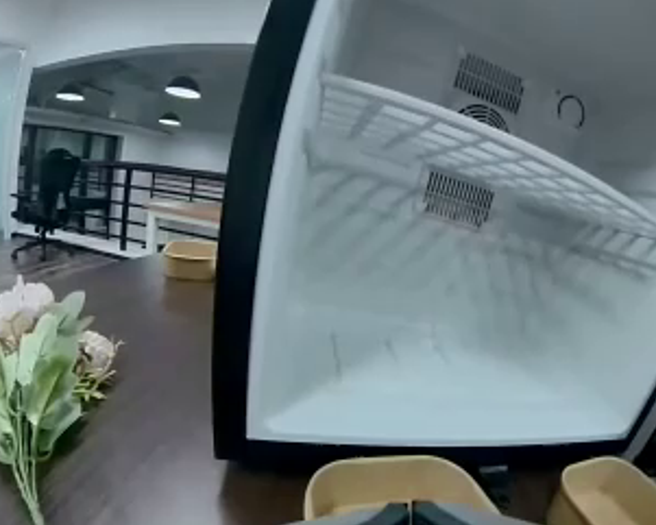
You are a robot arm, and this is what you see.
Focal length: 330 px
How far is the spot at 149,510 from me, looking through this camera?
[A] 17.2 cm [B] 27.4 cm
A
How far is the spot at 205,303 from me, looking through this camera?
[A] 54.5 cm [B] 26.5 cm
A
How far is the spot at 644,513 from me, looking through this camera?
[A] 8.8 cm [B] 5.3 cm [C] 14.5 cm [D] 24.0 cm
C
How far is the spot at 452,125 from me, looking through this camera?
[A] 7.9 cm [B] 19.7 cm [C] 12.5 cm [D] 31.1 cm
B
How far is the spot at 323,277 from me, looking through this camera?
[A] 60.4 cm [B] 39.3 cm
B
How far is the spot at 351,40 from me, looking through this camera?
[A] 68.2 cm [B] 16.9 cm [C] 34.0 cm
C
